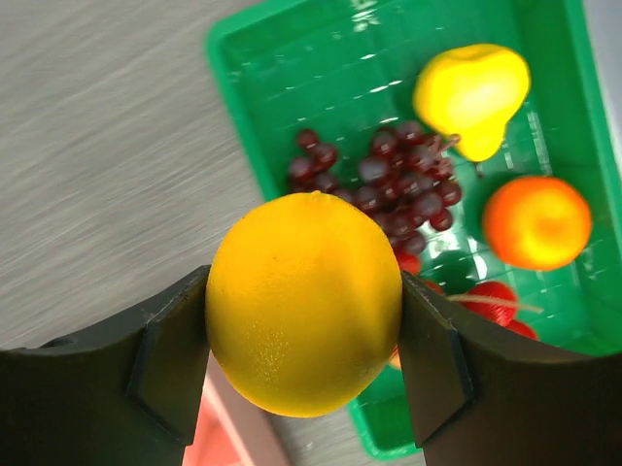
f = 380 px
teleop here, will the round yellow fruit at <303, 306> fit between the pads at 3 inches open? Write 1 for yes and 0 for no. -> 1
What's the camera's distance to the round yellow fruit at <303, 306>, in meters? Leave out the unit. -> 0.102
